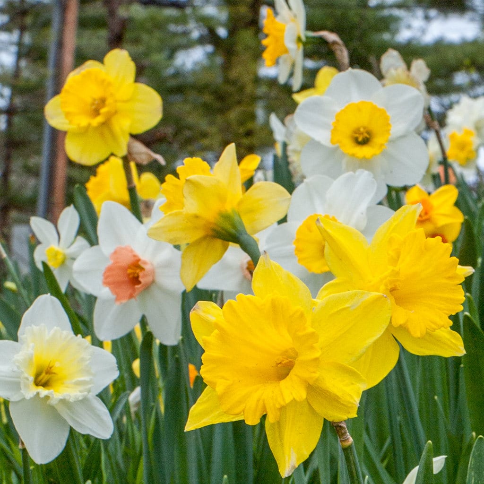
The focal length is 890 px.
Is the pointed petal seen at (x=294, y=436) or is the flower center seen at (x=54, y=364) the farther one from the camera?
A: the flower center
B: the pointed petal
A: the flower center

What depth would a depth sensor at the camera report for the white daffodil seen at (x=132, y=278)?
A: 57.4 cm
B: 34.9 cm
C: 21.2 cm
A: 57.4 cm

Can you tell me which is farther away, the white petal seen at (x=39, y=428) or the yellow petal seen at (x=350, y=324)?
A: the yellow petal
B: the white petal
B: the white petal

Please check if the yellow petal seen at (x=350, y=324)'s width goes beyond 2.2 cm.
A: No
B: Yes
B: Yes

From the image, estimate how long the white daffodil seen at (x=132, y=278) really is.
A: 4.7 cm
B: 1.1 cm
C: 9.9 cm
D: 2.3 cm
C: 9.9 cm

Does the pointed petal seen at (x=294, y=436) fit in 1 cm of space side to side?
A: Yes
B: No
B: No

